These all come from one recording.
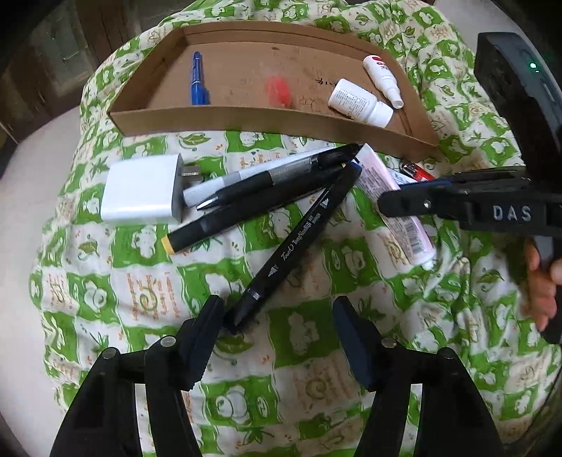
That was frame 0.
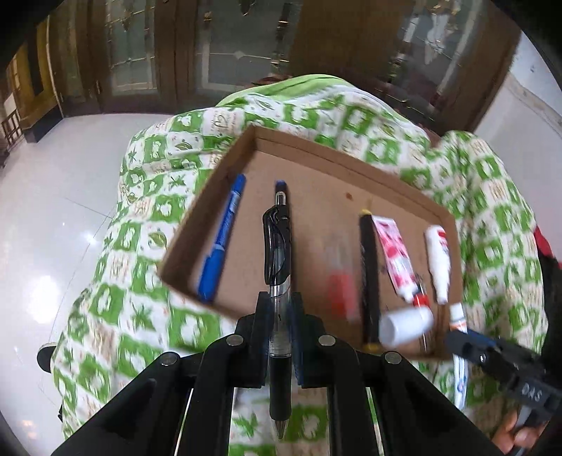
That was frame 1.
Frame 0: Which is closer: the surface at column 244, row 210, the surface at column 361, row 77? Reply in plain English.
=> The surface at column 244, row 210 is nearer.
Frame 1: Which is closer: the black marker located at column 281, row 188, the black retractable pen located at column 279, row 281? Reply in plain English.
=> It's the black retractable pen.
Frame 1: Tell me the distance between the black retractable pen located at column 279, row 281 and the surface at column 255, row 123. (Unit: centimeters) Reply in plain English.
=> Approximately 21.1 cm.
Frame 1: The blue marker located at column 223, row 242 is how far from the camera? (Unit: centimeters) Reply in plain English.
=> 19.0 cm from the camera.
